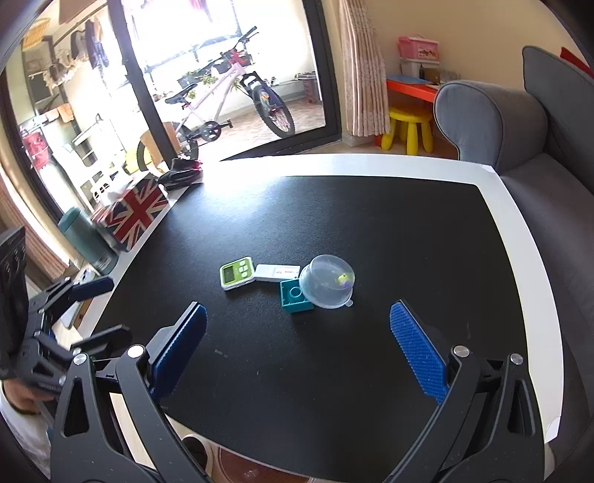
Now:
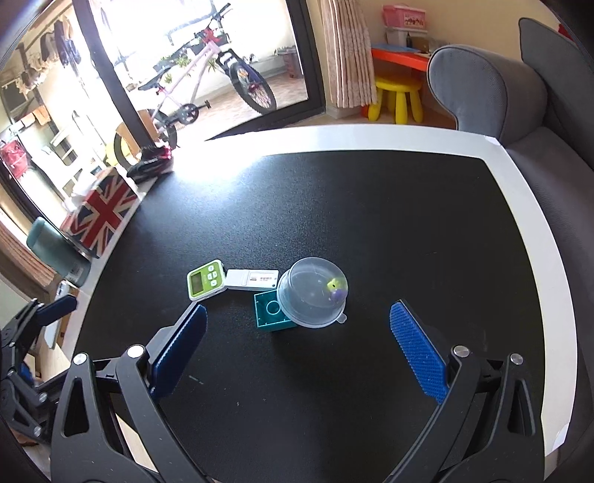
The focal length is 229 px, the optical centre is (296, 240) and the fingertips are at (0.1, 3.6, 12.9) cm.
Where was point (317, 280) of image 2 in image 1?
[331, 271]
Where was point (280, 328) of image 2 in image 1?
[300, 309]
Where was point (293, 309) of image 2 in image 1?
[312, 292]
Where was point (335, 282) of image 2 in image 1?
[345, 275]
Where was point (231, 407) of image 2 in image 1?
[251, 377]
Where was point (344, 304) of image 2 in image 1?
[351, 292]
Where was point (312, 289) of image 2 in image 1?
[327, 279]
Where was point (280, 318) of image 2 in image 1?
[300, 300]
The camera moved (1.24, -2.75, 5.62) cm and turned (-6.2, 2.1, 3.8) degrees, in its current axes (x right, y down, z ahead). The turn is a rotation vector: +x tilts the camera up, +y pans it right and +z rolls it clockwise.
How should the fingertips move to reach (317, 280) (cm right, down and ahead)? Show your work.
Match in image 1: (331, 271)
Lens distortion: small
Corrected for the turn = (331, 271) rotated by (6.2, -2.1, -3.8) degrees = (323, 244)
Disparity in y = 244 - 280 = -36 px
Pixels from centre = 244 - 240 = 4 px
Depth = (focal length · move down - pixels from centre · move ahead) / disparity = (229 · (-2.75) - 4 · 5.62) / (-36) = (-629.75 - 22.48) / (-36) = -652.23 / (-36) = 18.1 cm
Right of the camera = (x - centre x) · depth / focal length = (317 - 296) · 18.1 / 229 = 1.7 cm
Down from the camera = (y - centre y) · depth / focal length = (280 - 240) · 18.1 / 229 = 3.2 cm
From the fingertips = (right, down, depth) - fingertips = (1.7, 3.2, 18.1) - (0.1, 3.6, 12.9) = (1.6, -0.4, 5.2) cm
Is that point where the fingertips would close? no
